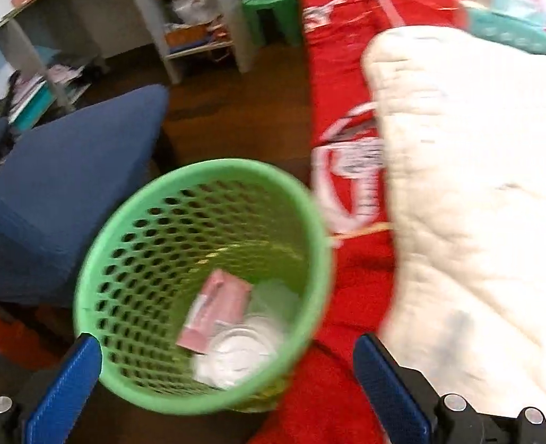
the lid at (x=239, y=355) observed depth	16.5 inches
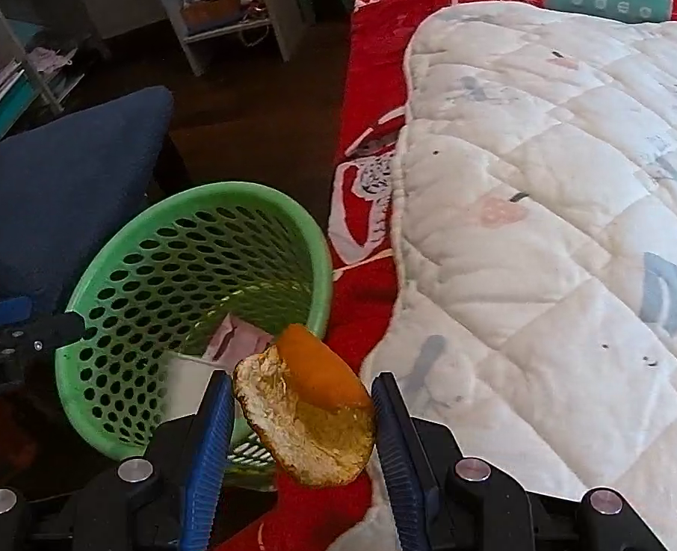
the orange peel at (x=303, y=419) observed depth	4.4 inches
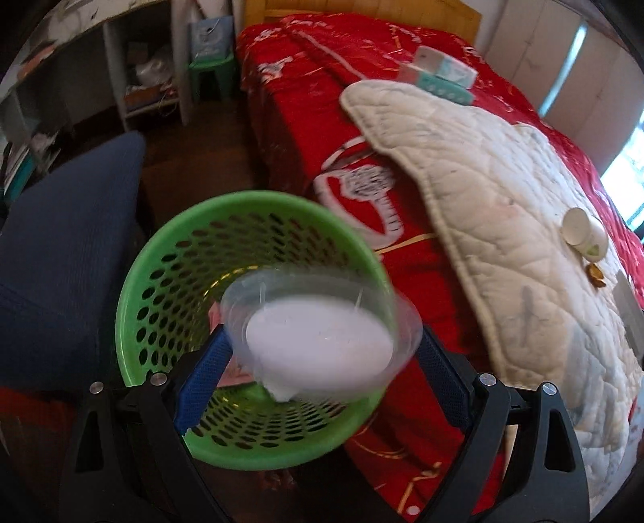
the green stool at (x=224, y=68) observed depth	39.5 inches
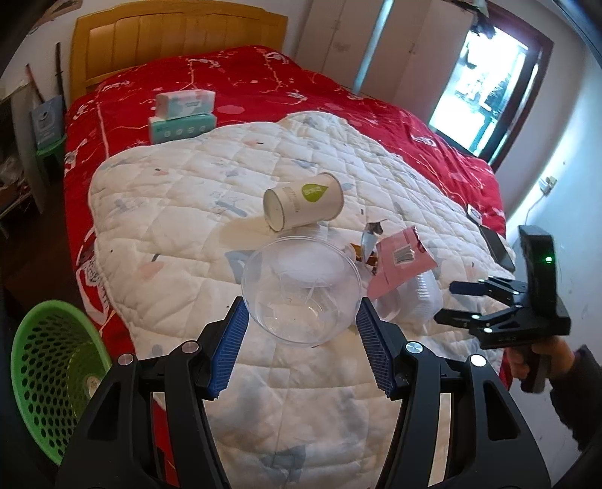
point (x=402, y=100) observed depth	60.1 inches
